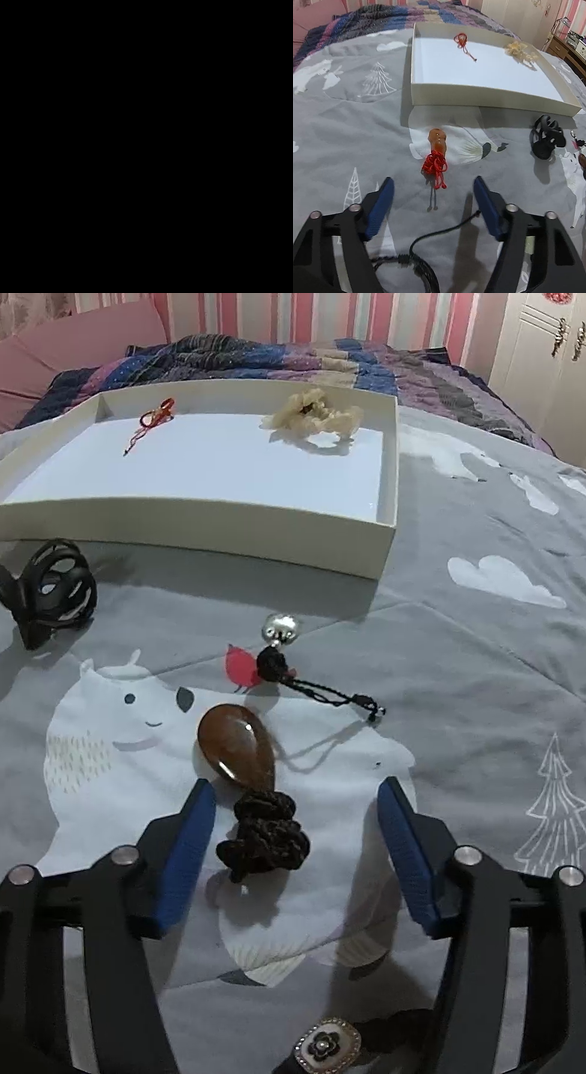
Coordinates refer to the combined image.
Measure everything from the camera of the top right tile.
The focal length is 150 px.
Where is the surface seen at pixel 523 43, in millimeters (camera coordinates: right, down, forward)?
(236, -278, 280)

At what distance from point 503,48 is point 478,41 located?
7.2 centimetres

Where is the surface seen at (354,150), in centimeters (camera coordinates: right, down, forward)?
(-8.8, 0.5, 13.5)

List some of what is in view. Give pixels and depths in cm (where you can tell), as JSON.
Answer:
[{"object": "cream hair scrunchie", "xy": [519, 50], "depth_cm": 26.1}, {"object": "white tray", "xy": [493, 97], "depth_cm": 16.2}, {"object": "red cord", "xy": [435, 163]}, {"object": "red-cord charm", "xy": [463, 42]}]

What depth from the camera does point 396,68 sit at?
0.653ft

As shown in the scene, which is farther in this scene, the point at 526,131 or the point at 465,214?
the point at 526,131

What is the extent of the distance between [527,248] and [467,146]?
13.4 centimetres

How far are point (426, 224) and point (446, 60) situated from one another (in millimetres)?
241

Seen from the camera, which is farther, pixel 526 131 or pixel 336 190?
pixel 526 131

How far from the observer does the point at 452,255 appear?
0.339 ft

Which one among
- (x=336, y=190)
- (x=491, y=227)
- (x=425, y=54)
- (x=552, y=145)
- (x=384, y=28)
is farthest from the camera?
(x=384, y=28)

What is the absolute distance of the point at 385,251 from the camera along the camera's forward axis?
97 millimetres

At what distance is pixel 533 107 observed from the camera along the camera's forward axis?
183 mm

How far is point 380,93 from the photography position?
0.567 ft

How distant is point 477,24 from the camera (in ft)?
3.05

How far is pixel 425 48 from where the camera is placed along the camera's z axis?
236 mm

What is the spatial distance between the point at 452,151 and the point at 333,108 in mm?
164

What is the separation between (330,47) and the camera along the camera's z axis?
9.23 inches
